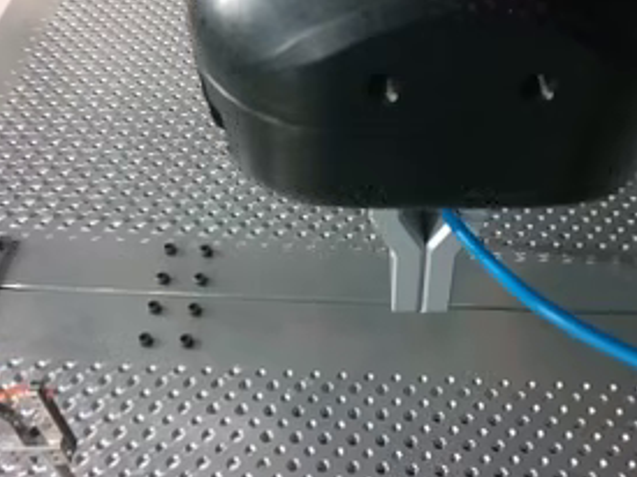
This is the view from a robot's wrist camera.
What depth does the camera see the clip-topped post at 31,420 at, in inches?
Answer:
14.0 inches
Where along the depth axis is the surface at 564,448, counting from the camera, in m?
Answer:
0.474 meters
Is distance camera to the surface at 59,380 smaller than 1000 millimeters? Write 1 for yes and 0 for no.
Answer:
1
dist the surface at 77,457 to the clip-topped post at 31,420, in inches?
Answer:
5.5 inches
